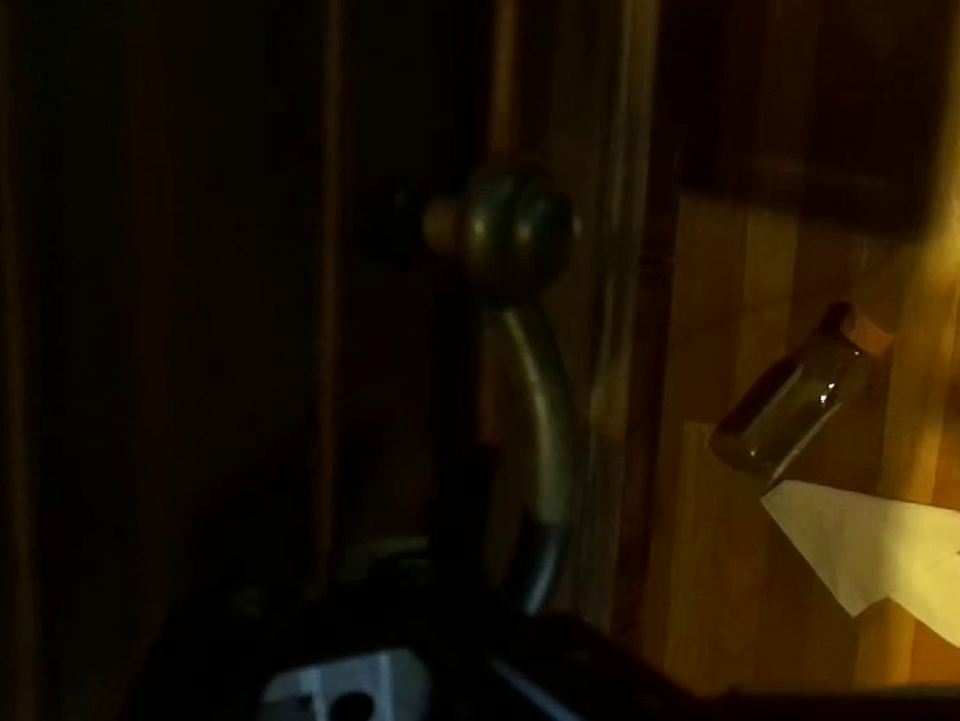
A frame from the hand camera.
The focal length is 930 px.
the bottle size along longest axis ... 20.0 centimeters
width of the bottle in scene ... 7.8 centimeters
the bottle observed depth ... 90.4 centimeters
